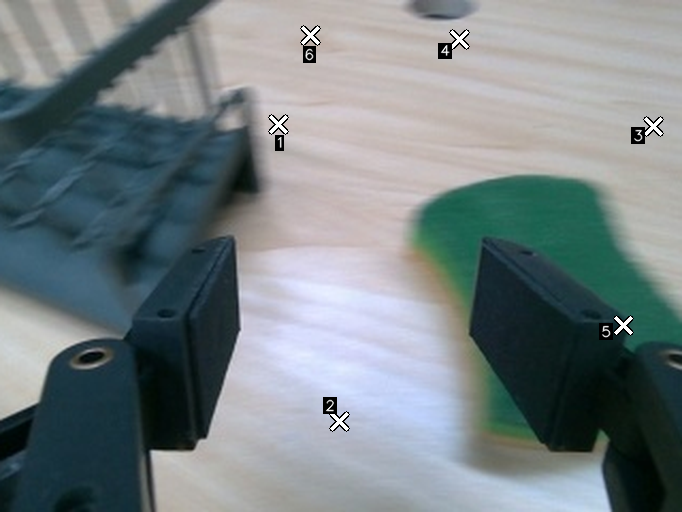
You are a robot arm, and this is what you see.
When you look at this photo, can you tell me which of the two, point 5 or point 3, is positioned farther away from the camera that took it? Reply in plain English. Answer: I think point 3.
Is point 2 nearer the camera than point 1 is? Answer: Yes
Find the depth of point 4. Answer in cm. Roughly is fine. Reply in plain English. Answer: Roughly 32 centimeters from the viewpoint.
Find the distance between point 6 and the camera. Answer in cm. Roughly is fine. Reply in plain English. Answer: I'd say 33 centimeters.
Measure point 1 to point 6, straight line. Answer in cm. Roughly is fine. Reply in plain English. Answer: Around 11 centimeters, point to point.
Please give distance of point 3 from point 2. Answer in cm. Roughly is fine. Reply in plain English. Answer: About 23 centimeters apart.
